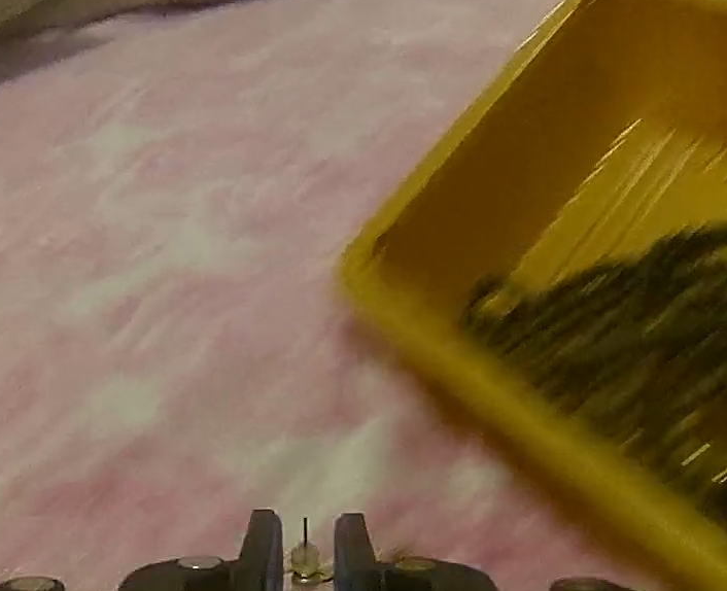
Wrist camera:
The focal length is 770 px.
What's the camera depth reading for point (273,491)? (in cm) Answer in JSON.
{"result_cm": 25.1}

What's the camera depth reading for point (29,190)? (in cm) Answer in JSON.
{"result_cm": 44.0}

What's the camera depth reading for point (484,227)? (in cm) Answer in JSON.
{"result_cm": 34.4}

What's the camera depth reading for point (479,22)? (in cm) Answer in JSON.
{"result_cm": 80.7}

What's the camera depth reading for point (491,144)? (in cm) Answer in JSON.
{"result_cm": 33.7}

